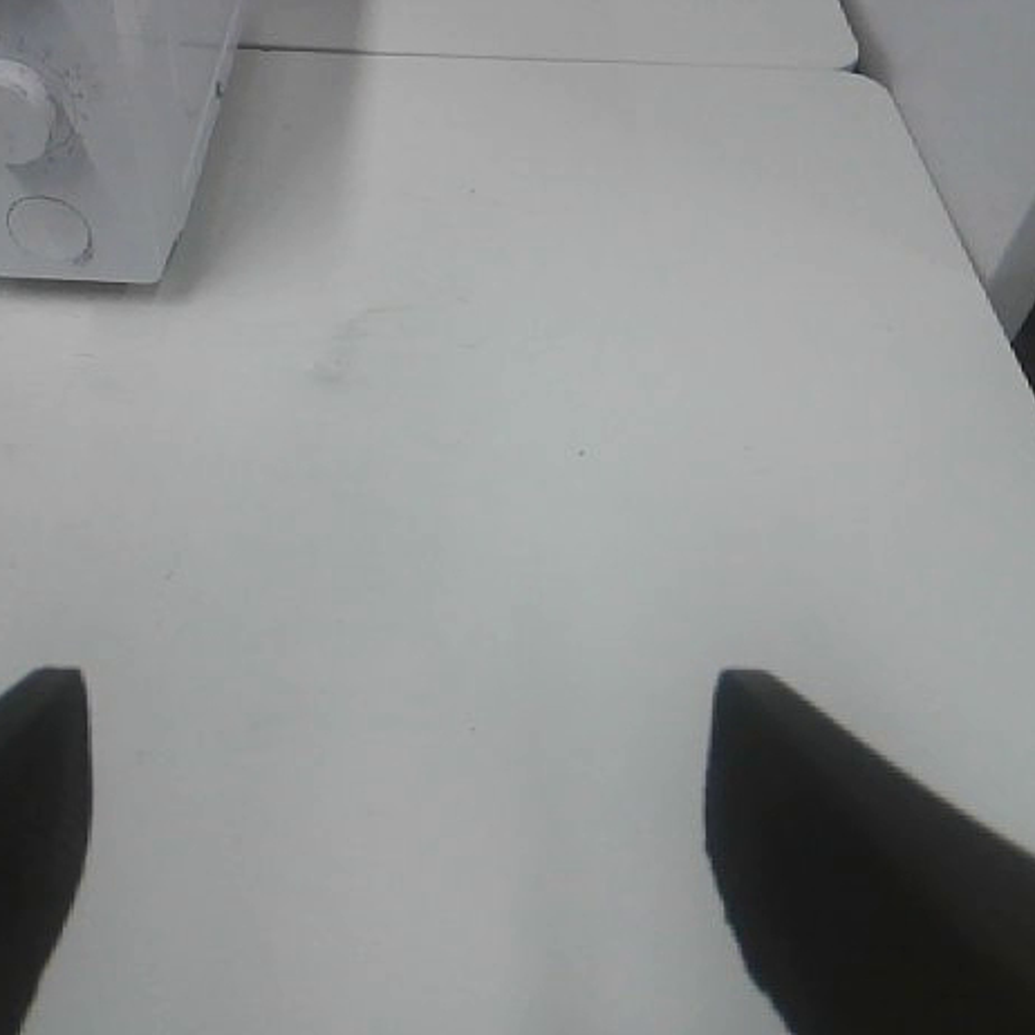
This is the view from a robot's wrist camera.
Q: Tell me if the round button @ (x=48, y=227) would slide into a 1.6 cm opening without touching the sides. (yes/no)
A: No.
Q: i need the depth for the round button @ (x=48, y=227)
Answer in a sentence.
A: The camera sees the round button @ (x=48, y=227) at a depth of 49.7 cm.
